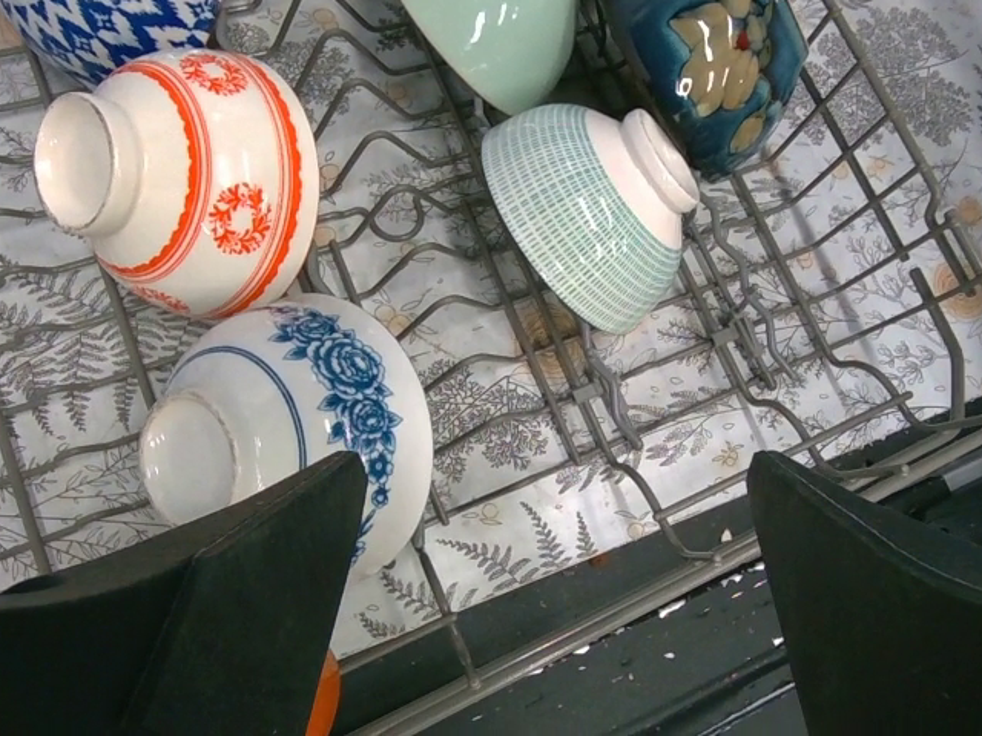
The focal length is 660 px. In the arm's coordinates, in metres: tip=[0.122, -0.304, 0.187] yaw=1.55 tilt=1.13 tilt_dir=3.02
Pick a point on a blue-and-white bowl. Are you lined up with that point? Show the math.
Blue-and-white bowl: at (292, 387)
Where the gripper would land if lowered straight down: (490, 497)
Offset right in the picture ≈ -0.074 m
Offset up in the picture ≈ 0.031 m
Picture right, in the arm's axes = (cos(yaw), sin(yaw)) = (cos(1.55), sin(1.55)) = (0.021, 1.000)
Picture up, in the arm's axes = (-sin(yaw), cos(yaw)) = (-1.000, 0.021)
Move = offset right · picture right + offset up · picture up = -0.074 · (0.021, 1.000) + 0.031 · (-1.000, 0.021) = (-0.033, -0.073) m
New position = tip + move = (0.122, -0.304) + (-0.033, -0.073) = (0.089, -0.377) m
Length of the move = √((-0.033)² + (-0.073)²) = 0.080 m
Lined up (within 0.02 m)? 0.080 ≥ 0.02, so no
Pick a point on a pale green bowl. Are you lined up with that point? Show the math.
Pale green bowl: at (505, 39)
Where the gripper would land if lowered straight down: (490, 497)
Offset right in the picture ≈ -0.006 m (measured parallel to the ground, though from here the point appears right of the landing spot)
Offset up in the picture ≈ 0.194 m
Picture right, in the arm's axes = (cos(yaw), sin(yaw)) = (cos(1.55), sin(1.55)) = (0.021, 1.000)
Picture up, in the arm's axes = (-sin(yaw), cos(yaw)) = (-1.000, 0.021)
Move = offset right · picture right + offset up · picture up = -0.006 · (0.021, 1.000) + 0.194 · (-1.000, 0.021) = (-0.194, -0.002) m
New position = tip + move = (0.122, -0.304) + (-0.194, -0.002) = (-0.072, -0.306) m
Length of the move = √((-0.194)² + (-0.002)²) = 0.194 m
Lined up (within 0.02 m)? 0.194 ≥ 0.02, so no
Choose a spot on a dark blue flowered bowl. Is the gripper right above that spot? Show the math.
Dark blue flowered bowl: at (712, 52)
Where the gripper would land if lowered straight down: (490, 497)
Offset right in the picture ≈ 0.079 m
Offset up in the picture ≈ 0.182 m
Picture right, in the arm's axes = (cos(yaw), sin(yaw)) = (cos(1.55), sin(1.55)) = (0.021, 1.000)
Picture up, in the arm's axes = (-sin(yaw), cos(yaw)) = (-1.000, 0.021)
Move = offset right · picture right + offset up · picture up = 0.079 · (0.021, 1.000) + 0.182 · (-1.000, 0.021) = (-0.180, 0.083) m
New position = tip + move = (0.122, -0.304) + (-0.180, 0.083) = (-0.058, -0.221) m
Length of the move = √((-0.180)² + 0.083²) = 0.198 m
Lined up (within 0.02 m)? 0.198 ≥ 0.02, so no
